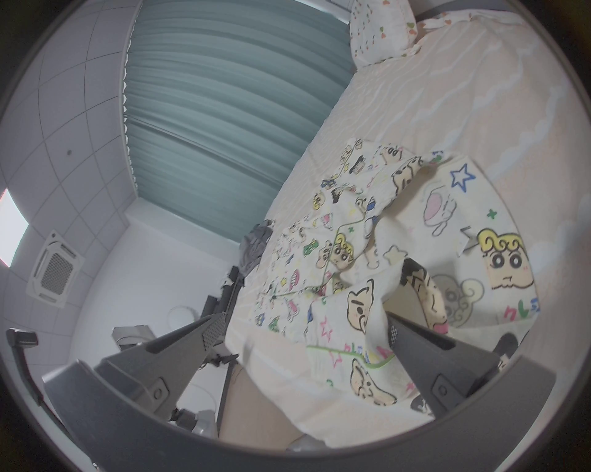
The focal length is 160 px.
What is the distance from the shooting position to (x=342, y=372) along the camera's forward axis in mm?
121

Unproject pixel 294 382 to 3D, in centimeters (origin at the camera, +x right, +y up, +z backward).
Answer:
(-0.1, -22.2, -18.8)

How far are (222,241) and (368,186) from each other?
2962 millimetres

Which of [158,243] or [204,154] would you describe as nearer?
[204,154]

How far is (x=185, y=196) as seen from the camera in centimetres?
212.0

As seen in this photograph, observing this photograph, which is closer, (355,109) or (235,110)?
(355,109)

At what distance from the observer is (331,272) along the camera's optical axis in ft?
0.698

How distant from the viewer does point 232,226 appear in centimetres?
252.5

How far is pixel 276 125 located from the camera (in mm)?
1304

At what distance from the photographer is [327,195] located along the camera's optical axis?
33.4cm

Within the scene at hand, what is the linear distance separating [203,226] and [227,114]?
2002mm

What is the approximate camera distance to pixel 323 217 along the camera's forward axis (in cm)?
32.6

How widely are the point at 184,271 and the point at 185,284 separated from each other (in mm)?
220

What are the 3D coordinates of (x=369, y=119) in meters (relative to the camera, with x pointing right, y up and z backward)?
(0.185, 0.287, -0.318)

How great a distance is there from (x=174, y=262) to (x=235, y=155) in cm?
208.2

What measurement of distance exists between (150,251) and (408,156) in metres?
3.333

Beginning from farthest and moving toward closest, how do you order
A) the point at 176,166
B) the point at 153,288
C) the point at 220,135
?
the point at 153,288
the point at 176,166
the point at 220,135

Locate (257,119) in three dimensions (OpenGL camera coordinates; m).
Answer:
(-0.352, 1.101, -1.276)

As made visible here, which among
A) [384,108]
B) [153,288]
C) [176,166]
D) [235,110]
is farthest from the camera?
[153,288]

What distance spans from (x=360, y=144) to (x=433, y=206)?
249 mm

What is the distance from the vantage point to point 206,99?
1119 mm

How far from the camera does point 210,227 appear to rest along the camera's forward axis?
2.642m
